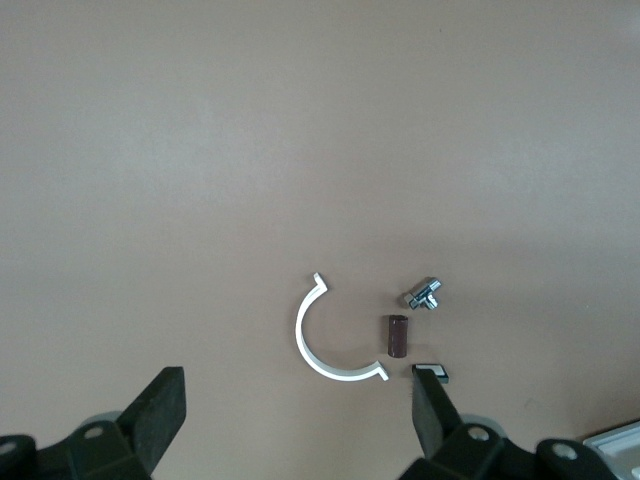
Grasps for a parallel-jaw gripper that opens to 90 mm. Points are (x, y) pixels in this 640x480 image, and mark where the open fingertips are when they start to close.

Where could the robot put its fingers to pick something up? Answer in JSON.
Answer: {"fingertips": [[381, 334], [410, 334]]}

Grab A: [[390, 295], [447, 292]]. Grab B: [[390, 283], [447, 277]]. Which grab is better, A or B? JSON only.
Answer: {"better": "A", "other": "slips"}

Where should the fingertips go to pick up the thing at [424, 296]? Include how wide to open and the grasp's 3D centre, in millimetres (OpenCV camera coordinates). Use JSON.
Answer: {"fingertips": [[414, 281], [435, 311]], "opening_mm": 60, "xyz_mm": [160, 82, 607]}

